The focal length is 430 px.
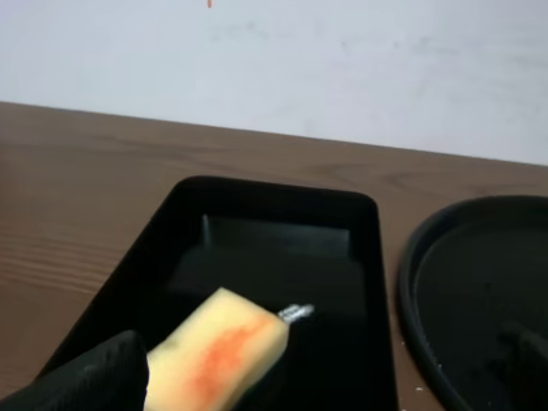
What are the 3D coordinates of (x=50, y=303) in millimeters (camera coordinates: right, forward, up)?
(-161, 330, -71)

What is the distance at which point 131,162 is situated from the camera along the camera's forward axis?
0.527 meters

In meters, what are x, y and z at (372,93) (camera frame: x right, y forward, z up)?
(0.132, 0.558, 0.150)

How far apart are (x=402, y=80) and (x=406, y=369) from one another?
387 mm

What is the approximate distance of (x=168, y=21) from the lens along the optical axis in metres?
0.572

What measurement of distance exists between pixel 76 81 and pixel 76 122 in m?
0.062

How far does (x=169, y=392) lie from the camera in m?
0.230

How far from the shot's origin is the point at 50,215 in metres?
0.426

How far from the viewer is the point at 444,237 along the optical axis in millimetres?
408

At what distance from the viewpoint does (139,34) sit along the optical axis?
1.929ft

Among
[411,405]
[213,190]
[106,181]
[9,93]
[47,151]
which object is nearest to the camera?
[411,405]

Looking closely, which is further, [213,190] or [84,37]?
[84,37]

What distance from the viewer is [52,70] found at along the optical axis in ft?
2.093

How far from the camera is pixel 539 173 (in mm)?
547

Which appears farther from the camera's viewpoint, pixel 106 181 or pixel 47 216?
pixel 106 181

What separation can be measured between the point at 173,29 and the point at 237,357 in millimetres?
468

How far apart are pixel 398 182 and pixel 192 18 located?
1.104ft

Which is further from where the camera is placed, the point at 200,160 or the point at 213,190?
the point at 200,160

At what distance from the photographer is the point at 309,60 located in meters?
0.555

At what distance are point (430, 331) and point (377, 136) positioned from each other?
1.123ft

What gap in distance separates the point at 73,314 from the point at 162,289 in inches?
2.42

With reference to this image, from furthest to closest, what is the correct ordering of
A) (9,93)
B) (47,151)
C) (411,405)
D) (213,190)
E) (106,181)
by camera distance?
(9,93)
(47,151)
(106,181)
(213,190)
(411,405)

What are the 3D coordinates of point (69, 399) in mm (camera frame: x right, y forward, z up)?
(-32, 72, -31)
